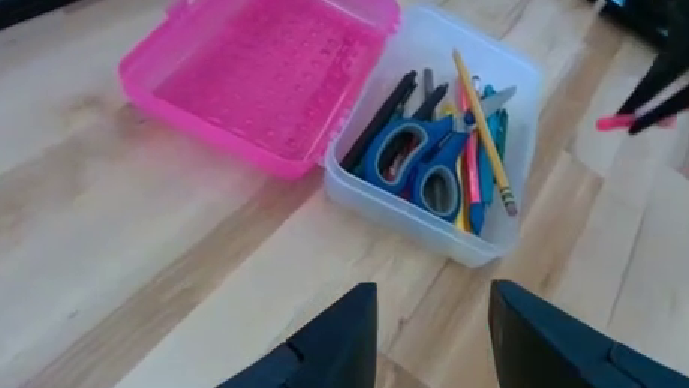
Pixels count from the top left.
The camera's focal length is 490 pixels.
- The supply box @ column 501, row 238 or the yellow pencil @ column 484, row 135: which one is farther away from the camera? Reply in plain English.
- Measured from the camera, the farther of the supply box @ column 501, row 238 and the yellow pencil @ column 484, row 135 is the yellow pencil.
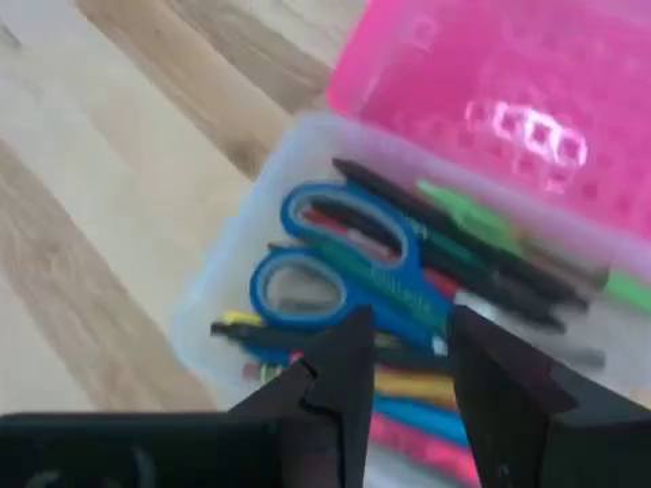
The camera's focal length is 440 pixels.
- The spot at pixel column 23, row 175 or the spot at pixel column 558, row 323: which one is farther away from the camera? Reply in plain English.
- Measured from the camera, the farther of the spot at pixel column 23, row 175 and the spot at pixel column 558, row 323 is the spot at pixel column 23, row 175.
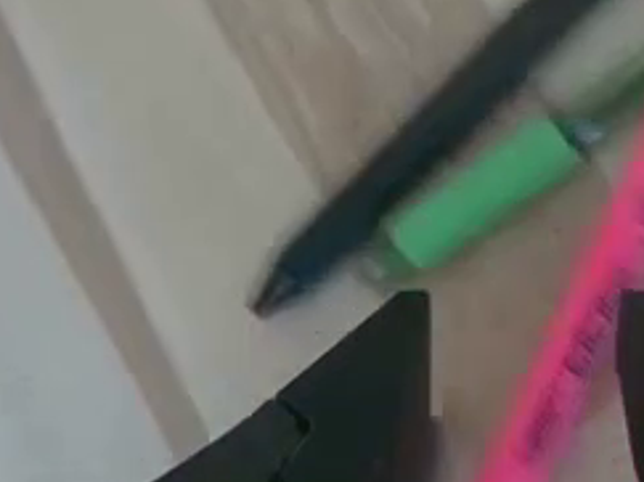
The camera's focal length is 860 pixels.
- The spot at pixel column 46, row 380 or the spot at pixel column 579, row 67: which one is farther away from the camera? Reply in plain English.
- Measured from the camera, the farther of the spot at pixel column 46, row 380 and the spot at pixel column 579, row 67 is the spot at pixel column 46, row 380.
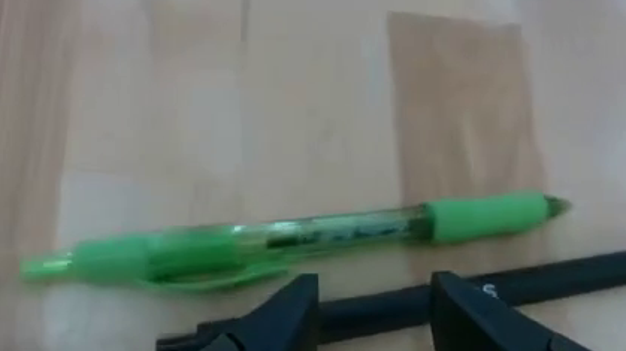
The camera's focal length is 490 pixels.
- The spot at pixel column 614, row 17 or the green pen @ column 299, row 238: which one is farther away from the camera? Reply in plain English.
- Measured from the camera, the farther of the spot at pixel column 614, row 17 and the green pen @ column 299, row 238 is the spot at pixel column 614, row 17.
